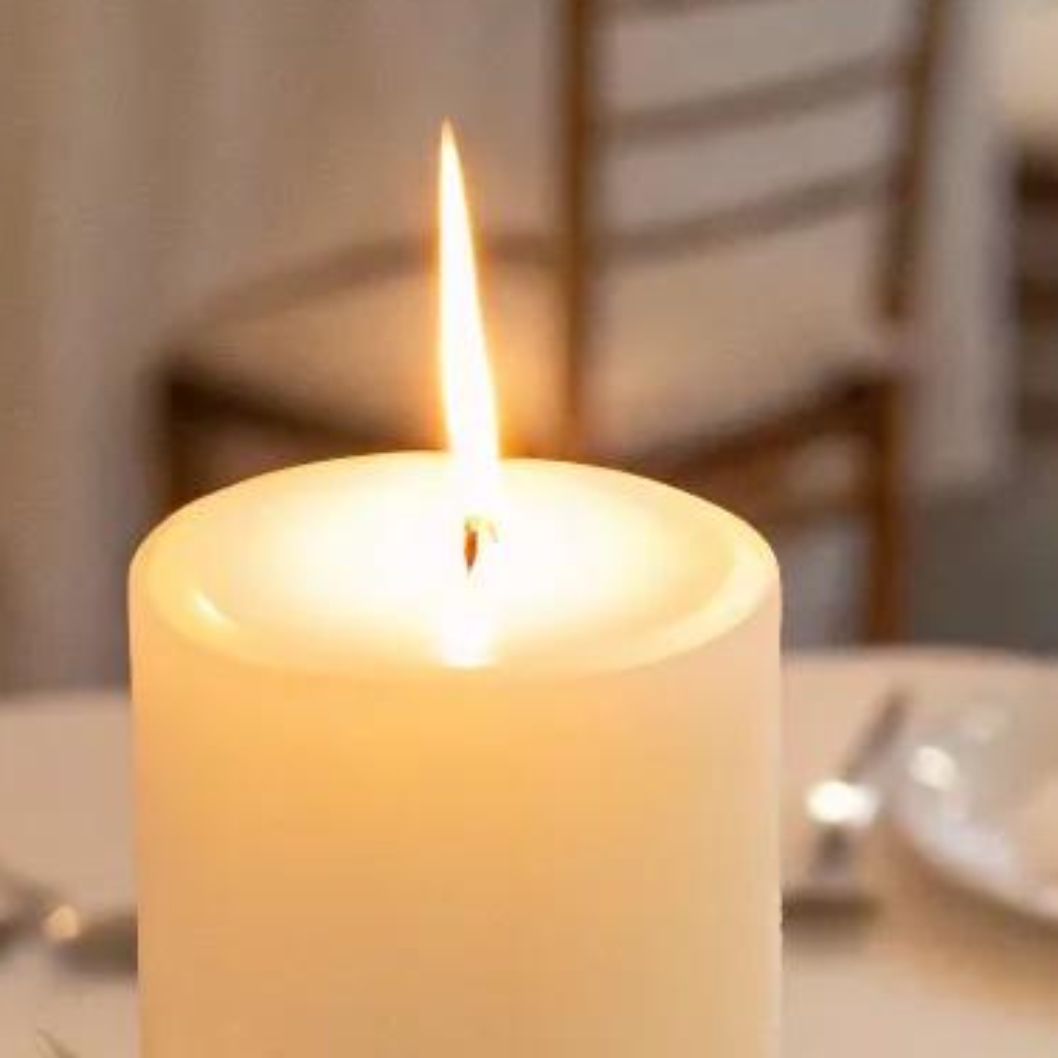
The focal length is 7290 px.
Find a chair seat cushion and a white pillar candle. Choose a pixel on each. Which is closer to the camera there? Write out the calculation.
Chair seat cushion: pixel (648, 344), depth ≈ 359.8 cm
White pillar candle: pixel (445, 1028), depth ≈ 126.8 cm
Comparison: 126.8 < 359.8
Closer to the camera: white pillar candle
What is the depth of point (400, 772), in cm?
125.5
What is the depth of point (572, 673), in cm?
125.4
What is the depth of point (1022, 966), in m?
1.940
